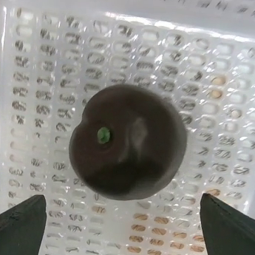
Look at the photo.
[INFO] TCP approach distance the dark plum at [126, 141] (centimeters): 1.6
